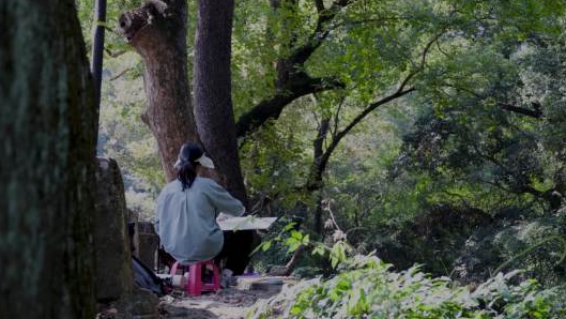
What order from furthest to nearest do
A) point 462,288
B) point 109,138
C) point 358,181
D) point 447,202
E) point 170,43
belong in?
point 109,138 > point 358,181 > point 447,202 > point 170,43 > point 462,288

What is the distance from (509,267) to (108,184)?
516 inches

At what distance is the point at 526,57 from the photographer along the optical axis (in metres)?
20.5

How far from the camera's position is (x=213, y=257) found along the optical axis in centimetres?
841

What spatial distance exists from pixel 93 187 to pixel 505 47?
21.9m

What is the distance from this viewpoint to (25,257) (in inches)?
54.1

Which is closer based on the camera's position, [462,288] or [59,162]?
[59,162]

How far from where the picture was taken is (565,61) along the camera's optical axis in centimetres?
1971

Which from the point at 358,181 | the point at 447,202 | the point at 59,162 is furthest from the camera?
the point at 358,181

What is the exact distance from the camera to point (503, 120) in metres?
21.5

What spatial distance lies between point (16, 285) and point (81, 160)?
1.64 ft

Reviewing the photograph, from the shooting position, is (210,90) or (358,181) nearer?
(210,90)

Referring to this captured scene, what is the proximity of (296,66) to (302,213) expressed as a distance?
1024cm

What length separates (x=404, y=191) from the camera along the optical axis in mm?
23274

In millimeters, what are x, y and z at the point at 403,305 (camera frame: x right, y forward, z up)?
(591, 4348, -714)

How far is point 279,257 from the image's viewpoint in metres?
23.8

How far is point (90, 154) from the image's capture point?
1.87m

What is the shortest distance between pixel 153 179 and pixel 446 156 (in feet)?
38.1

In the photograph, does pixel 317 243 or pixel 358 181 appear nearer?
pixel 317 243

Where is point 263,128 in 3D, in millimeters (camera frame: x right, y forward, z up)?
(-382, 17506, 604)

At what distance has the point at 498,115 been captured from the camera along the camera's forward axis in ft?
70.3

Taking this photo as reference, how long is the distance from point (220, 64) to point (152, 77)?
1267 millimetres

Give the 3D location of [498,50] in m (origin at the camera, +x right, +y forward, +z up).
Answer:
(5.49, 22.68, 2.78)
